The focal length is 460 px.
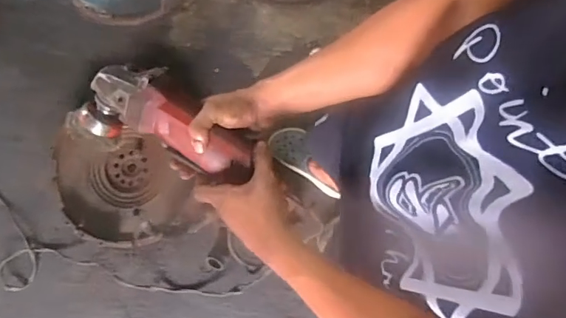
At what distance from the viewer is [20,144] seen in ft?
4.614

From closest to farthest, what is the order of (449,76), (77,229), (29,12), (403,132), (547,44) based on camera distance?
(547,44), (449,76), (403,132), (77,229), (29,12)

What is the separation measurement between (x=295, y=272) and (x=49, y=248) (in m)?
1.246

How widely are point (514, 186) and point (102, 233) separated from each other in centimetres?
130.7

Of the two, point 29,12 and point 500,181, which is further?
point 29,12

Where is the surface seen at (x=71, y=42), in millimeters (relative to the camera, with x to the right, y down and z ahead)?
(-777, -426, 1598)

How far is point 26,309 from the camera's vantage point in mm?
1449

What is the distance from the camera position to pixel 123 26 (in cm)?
156.4

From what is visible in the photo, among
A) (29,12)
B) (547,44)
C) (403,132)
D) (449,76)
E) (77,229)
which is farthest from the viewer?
(29,12)

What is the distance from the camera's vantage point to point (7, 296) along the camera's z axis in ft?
4.750

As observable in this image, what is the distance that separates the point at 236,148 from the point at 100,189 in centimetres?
102.4

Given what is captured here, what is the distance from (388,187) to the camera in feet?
1.420

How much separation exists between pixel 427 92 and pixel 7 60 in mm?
1677

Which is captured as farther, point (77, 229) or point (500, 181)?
point (77, 229)

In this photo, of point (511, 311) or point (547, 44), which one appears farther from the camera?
point (511, 311)

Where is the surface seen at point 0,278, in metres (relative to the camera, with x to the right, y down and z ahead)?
(-0.883, 0.371, 1.403)

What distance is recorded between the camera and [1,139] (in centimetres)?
141.0

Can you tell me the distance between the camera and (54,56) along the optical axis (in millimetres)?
1613

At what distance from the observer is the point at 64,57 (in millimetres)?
1613

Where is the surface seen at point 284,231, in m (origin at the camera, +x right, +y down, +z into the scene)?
(0.000, 0.074, 0.490)

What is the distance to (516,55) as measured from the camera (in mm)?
285

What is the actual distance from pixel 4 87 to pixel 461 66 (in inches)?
67.52

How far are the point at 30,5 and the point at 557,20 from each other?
1.773 meters
